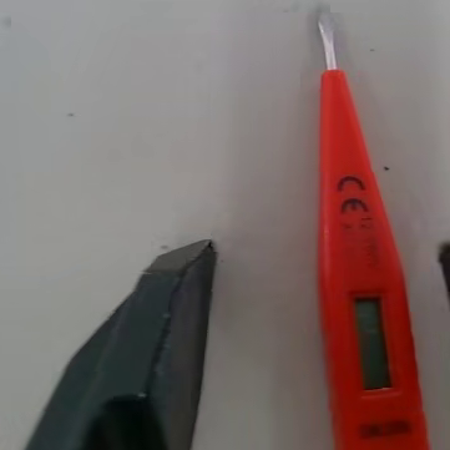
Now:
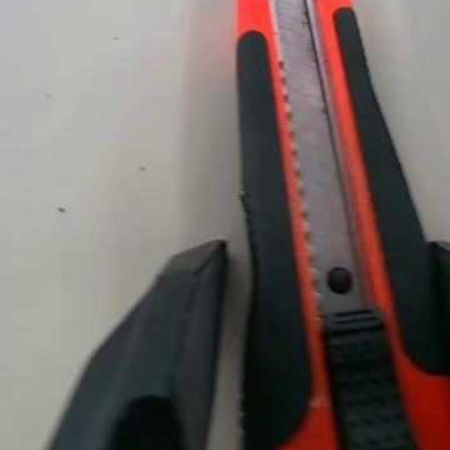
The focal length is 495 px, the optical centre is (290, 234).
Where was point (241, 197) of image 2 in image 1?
out of view
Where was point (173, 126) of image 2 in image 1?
out of view
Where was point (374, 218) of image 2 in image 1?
out of view
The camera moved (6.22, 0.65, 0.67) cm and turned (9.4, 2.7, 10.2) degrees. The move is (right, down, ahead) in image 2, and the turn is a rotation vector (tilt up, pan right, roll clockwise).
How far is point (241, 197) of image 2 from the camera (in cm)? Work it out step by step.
In image 1: out of view, so can't triangulate
Depth by eye ~ 10.2 cm
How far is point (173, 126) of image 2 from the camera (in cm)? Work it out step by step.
In image 1: out of view, so can't triangulate
Depth by eye ~ 11.3 cm
